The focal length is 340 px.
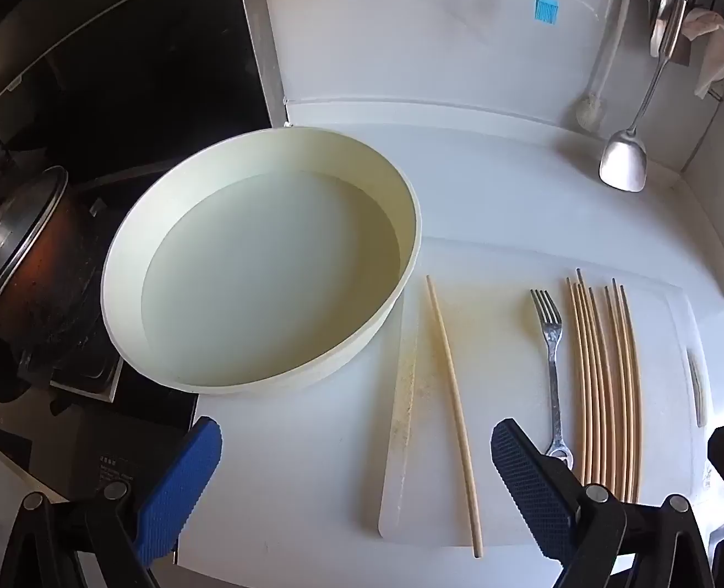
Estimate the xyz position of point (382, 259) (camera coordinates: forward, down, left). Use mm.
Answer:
(302, -31, -19)

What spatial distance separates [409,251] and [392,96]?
0.322 meters

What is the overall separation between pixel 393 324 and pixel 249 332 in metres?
0.123

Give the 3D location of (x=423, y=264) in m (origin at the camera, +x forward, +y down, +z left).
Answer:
(0.312, -0.028, -0.058)

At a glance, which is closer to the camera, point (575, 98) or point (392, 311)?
point (392, 311)

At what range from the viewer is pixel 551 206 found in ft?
1.217

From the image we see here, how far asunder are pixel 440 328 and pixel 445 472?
0.116 metres

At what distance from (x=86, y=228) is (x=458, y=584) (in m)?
0.460

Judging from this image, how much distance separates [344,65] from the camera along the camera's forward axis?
15.71 inches

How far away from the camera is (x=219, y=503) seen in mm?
213

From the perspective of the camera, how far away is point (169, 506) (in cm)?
6.3

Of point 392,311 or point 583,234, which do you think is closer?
point 392,311

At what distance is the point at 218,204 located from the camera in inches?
13.83

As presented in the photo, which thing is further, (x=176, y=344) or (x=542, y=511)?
(x=176, y=344)

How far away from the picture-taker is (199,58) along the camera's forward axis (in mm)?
310

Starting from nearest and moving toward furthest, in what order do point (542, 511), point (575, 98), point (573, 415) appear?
point (542, 511) → point (573, 415) → point (575, 98)

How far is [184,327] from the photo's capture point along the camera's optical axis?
0.270 metres

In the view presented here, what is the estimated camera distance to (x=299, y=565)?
0.186 metres

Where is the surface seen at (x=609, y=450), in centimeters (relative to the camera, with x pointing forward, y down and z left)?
(20.6, 12.5, -21.2)

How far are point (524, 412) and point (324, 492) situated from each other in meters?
0.169

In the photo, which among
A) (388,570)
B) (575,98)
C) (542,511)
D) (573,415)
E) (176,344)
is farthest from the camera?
(575,98)

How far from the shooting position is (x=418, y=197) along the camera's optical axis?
1.227ft

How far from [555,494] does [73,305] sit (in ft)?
1.246
